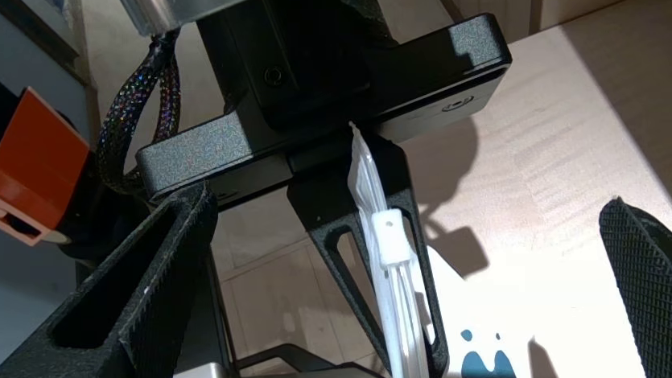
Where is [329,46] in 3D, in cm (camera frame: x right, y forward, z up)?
(-0.2, 16.9, 4.5)

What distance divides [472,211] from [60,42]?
1.609 metres

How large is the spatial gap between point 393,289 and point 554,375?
0.692ft

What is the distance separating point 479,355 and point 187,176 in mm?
110

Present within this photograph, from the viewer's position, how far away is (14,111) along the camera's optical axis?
14.96 inches

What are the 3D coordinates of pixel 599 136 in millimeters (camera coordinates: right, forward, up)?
(179, 344, 36)

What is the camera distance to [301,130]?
16.9 cm

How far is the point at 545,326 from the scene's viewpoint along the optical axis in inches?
11.77

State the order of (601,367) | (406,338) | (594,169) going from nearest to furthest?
(406,338) < (601,367) < (594,169)

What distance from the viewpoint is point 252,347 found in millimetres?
1135

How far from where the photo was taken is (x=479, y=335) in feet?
0.534

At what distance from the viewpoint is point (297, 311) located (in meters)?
1.138

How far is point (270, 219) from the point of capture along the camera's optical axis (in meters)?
1.280

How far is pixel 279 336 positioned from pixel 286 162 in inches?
39.70

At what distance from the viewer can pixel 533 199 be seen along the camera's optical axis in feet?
1.105

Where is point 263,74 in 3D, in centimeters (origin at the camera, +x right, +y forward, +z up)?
(-2.2, 16.7, 3.6)

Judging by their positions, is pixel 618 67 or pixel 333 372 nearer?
pixel 618 67

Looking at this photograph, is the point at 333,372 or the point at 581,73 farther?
the point at 333,372

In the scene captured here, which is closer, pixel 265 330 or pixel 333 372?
pixel 333 372

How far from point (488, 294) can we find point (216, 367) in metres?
0.289

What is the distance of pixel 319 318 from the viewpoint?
1111 mm

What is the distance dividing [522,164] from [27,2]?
161.6 centimetres

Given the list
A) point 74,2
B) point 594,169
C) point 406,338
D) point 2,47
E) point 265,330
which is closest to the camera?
point 406,338
